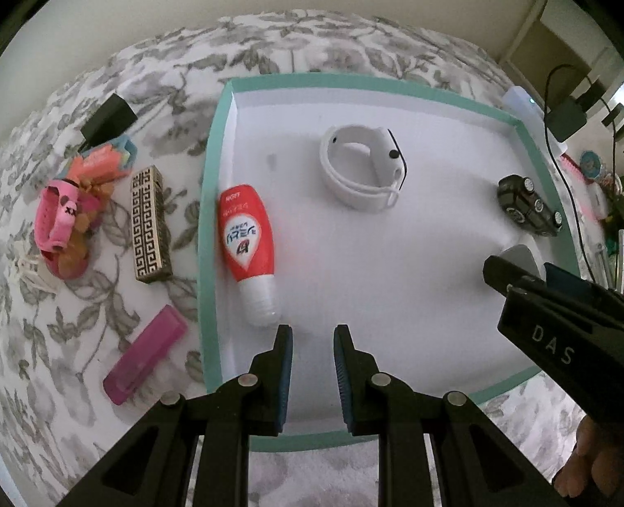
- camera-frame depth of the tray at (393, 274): 146 mm
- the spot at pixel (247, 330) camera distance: 132 mm
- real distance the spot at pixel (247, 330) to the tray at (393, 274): 91 mm
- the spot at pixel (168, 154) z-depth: 166 mm
